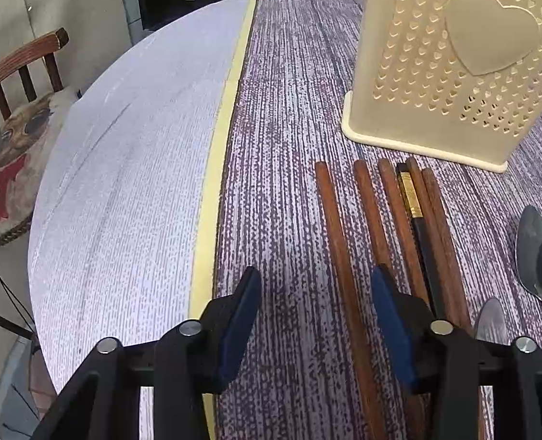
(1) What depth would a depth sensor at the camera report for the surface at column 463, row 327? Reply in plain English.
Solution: From the look of it, the surface at column 463, row 327 is 111 mm from the camera.
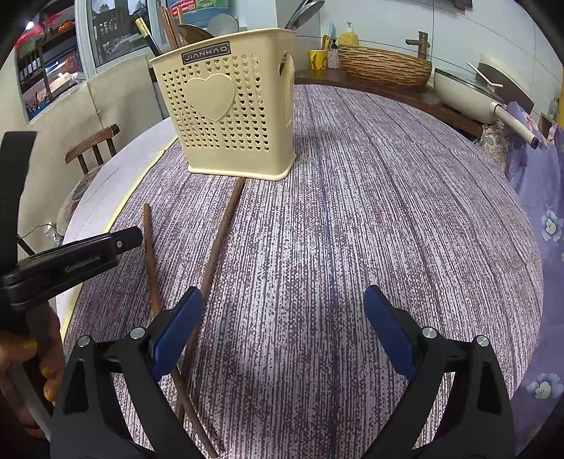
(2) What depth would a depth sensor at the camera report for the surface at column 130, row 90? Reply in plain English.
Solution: From the look of it, the surface at column 130, row 90 is 622 mm from the camera.
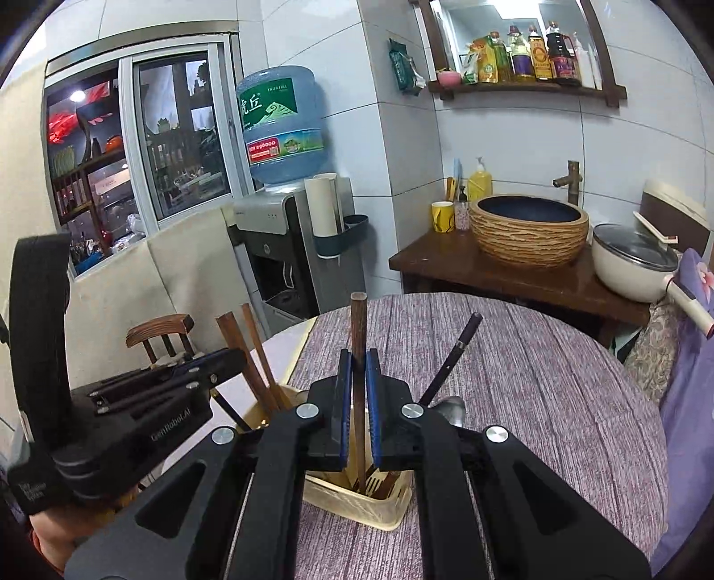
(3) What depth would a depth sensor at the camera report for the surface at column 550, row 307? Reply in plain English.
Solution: From the look of it, the surface at column 550, row 307 is 566 mm from the camera.
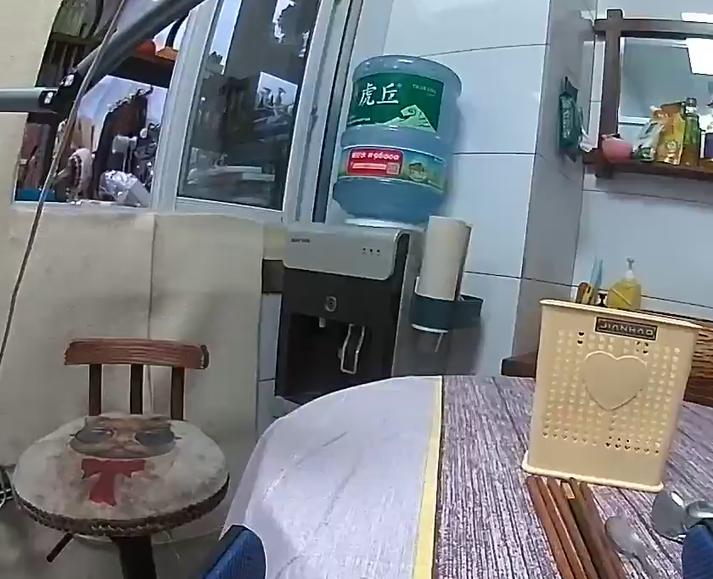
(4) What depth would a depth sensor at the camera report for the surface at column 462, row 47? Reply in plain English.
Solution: From the look of it, the surface at column 462, row 47 is 1254 mm from the camera.
